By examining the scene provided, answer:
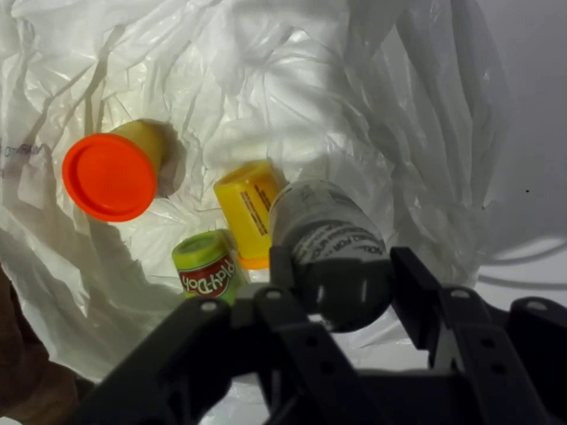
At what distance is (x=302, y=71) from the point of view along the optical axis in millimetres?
250

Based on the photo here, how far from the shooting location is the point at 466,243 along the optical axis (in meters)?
0.263

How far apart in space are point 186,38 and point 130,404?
20.8cm

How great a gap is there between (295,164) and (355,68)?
0.072 m

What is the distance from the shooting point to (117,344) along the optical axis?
266 millimetres

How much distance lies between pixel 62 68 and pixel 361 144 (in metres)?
0.176

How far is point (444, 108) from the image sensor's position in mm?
233

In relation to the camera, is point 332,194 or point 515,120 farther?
point 515,120

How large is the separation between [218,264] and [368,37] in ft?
0.514

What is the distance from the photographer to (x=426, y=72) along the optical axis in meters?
0.224

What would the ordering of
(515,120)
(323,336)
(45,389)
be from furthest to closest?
(45,389) > (515,120) > (323,336)

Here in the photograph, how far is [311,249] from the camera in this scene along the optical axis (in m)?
0.164

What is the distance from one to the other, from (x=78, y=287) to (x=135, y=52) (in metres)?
0.145

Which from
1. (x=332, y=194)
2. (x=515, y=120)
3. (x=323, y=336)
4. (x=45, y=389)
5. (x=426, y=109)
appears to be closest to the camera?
(x=323, y=336)

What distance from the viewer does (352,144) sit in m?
0.269

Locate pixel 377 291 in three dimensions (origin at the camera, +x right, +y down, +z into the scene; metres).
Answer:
(0.034, 0.029, 0.160)

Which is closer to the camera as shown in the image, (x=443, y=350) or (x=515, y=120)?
(x=443, y=350)

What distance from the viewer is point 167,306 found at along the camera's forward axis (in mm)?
310

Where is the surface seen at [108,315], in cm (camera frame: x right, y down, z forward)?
(-11.2, 6.6, 27.2)

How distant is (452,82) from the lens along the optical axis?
0.751ft

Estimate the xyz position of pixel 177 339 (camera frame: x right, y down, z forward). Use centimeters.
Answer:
(-2.6, 3.1, 10.3)

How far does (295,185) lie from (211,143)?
0.246ft

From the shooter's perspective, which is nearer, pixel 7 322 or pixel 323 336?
pixel 323 336
